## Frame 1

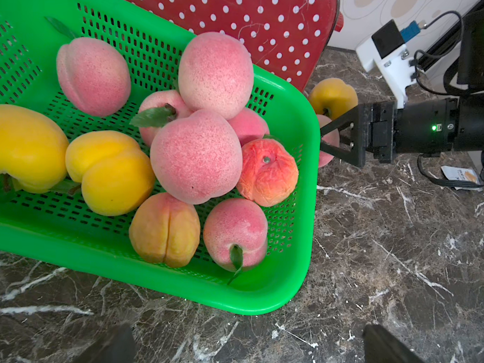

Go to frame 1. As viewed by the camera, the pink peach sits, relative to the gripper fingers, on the left.
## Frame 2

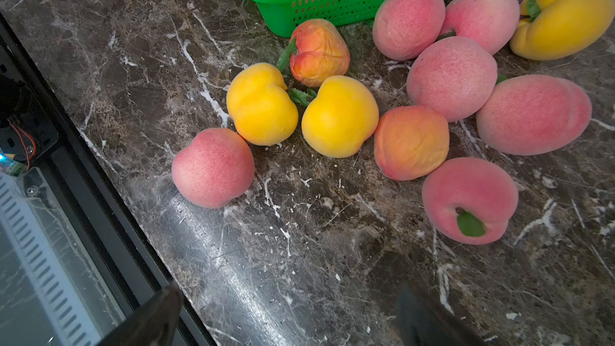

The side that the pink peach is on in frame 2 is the left.
